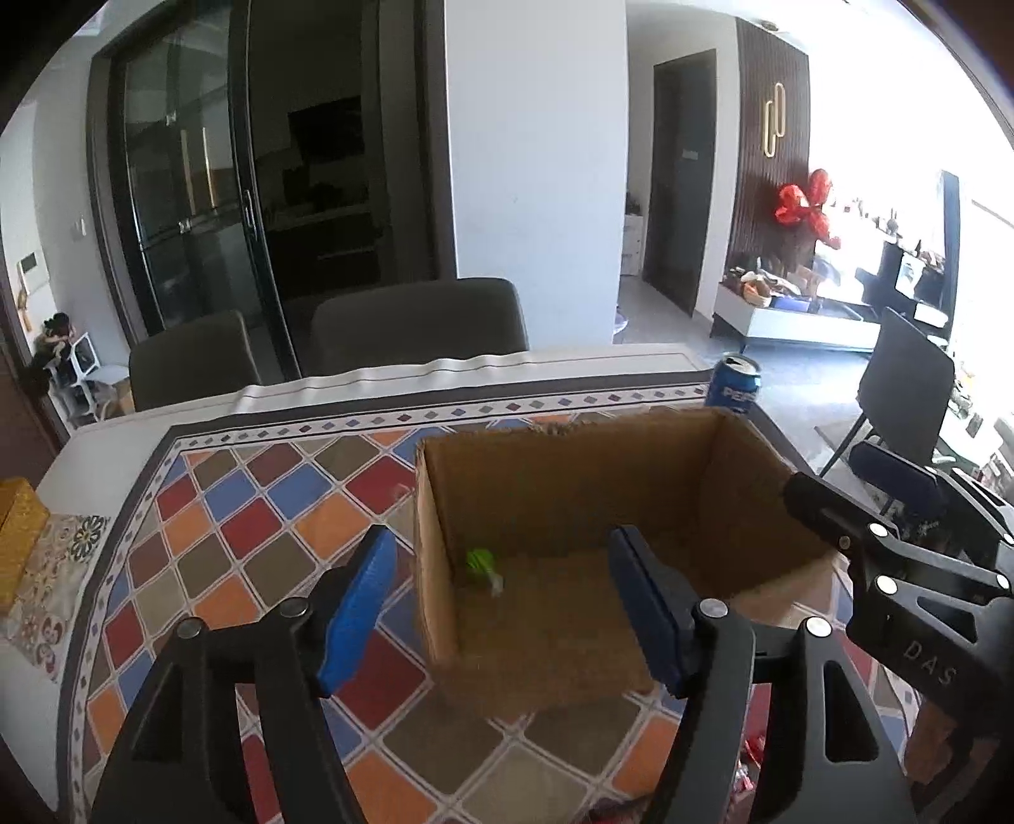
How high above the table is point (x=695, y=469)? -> Relative to the table, the height of point (x=695, y=469) is 9.2 cm.
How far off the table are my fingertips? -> The fingertips are 19.2 cm off the table.
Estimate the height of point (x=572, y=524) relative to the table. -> Point (x=572, y=524) is 5.0 cm above the table.
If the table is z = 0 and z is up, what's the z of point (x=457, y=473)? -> Relative to the table, the height of point (x=457, y=473) is 12.0 cm.
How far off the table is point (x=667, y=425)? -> Point (x=667, y=425) is 14.0 cm above the table.
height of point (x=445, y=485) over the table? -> Point (x=445, y=485) is 10.9 cm above the table.
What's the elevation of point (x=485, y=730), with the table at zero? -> Relative to the table, the height of point (x=485, y=730) is 0.0 cm.
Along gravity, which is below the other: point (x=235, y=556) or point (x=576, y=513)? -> The one that's lower is point (x=235, y=556).
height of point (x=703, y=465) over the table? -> Point (x=703, y=465) is 9.5 cm above the table.
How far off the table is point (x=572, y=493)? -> Point (x=572, y=493) is 8.7 cm above the table.
